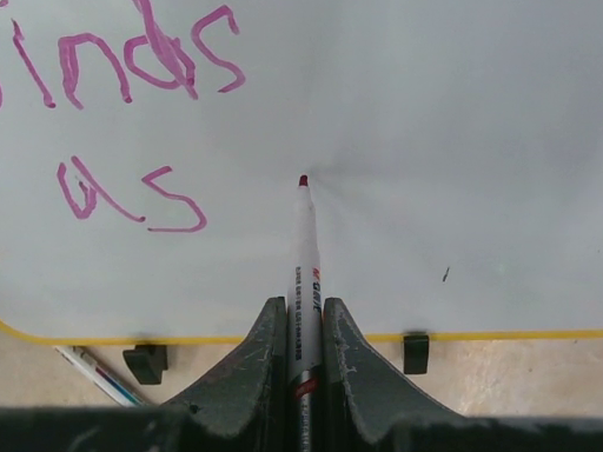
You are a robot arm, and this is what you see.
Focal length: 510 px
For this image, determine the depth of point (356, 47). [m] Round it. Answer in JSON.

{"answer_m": 0.15}

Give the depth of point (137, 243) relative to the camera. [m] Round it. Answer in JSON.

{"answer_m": 0.23}

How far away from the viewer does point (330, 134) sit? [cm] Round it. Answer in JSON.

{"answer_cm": 18}

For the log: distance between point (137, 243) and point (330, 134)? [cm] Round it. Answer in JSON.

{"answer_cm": 10}

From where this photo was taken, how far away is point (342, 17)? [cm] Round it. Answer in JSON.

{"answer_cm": 15}

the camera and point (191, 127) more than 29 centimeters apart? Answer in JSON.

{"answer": false}

